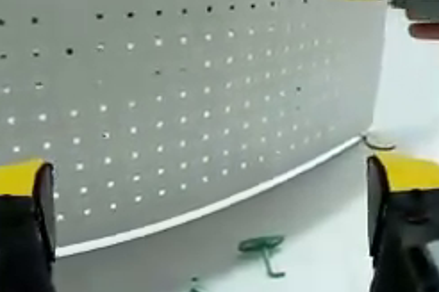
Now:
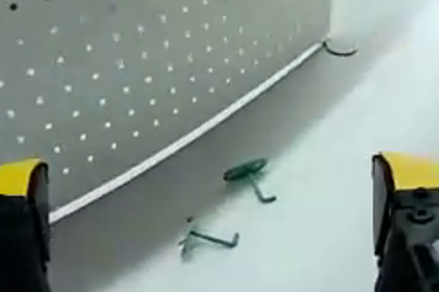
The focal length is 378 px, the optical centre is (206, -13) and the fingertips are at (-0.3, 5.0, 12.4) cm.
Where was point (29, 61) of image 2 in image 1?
[74, 103]
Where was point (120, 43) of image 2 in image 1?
[162, 104]
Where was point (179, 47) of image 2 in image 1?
[218, 118]
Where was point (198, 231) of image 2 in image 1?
[200, 290]
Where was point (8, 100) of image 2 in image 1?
[47, 133]
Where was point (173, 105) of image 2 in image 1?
[203, 173]
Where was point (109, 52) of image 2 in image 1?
[150, 111]
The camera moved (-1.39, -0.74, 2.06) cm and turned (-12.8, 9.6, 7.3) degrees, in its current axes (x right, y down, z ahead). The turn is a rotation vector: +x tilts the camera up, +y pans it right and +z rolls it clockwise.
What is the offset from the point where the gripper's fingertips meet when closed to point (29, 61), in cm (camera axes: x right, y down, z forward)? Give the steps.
In image 1: (74, 103)
Lens distortion: too large to triangulate
Depth ≈ 24.9 cm
Right of the camera ≈ -12.9 cm
Down from the camera ≈ 5.4 cm
Offset = (right, down, depth) - fingertips = (-12.9, 5.4, 24.9) - (-0.3, 5.0, 12.4) = (-12.6, 0.4, 12.5) cm
Would closing now pinch that exact spot? no
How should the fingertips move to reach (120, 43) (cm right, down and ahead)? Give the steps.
In image 1: (162, 104)
Lens distortion: too large to triangulate
Depth ≈ 30.5 cm
Right of the camera ≈ -7.2 cm
Down from the camera ≈ 4.7 cm
Offset = (right, down, depth) - fingertips = (-7.2, 4.7, 30.5) - (-0.3, 5.0, 12.4) = (-6.9, -0.3, 18.1) cm
Would closing now pinch that exact spot? no
